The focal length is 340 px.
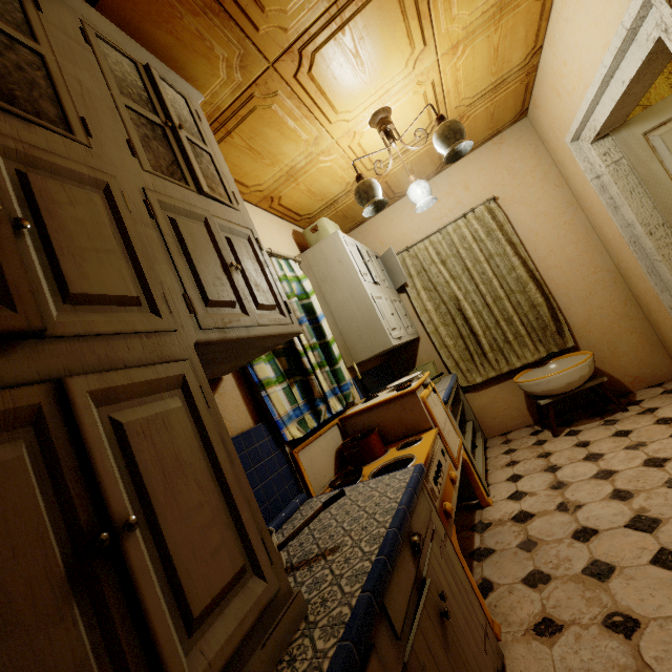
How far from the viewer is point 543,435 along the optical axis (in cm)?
321

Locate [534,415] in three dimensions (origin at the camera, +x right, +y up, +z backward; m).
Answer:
(2.12, -0.85, -3.58)

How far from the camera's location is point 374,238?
416 cm

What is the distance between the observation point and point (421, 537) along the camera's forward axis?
1124 millimetres

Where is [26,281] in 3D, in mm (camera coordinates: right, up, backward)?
(-549, 96, -597)

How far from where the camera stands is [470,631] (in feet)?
3.91

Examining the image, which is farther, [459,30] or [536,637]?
[459,30]

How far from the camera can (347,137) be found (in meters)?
2.55

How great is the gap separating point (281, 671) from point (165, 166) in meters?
1.45

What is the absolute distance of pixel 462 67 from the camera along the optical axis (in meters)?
2.40

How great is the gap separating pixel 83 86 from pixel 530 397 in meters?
3.80

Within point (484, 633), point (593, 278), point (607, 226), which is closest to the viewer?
point (484, 633)

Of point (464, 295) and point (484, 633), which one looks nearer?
point (484, 633)

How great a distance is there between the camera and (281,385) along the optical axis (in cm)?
195

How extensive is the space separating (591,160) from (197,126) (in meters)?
2.95

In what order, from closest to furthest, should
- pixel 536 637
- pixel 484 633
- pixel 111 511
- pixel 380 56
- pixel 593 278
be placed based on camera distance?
pixel 111 511 < pixel 484 633 < pixel 536 637 < pixel 380 56 < pixel 593 278

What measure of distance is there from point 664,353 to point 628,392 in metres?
0.46

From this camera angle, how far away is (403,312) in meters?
3.70

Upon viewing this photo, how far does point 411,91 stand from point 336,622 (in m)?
2.94

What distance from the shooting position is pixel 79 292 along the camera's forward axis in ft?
2.29

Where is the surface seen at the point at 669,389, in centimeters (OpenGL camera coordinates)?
(294, -47, -296)

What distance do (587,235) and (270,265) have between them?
338 cm
